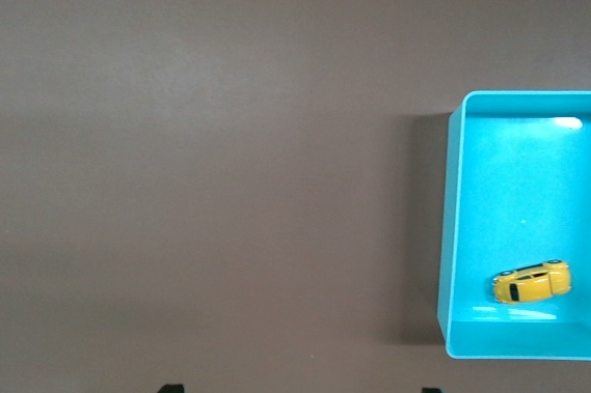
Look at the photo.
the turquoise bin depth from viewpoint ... 546 millimeters
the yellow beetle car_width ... 47 millimeters
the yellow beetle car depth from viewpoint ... 541 millimeters
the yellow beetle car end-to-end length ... 102 millimeters
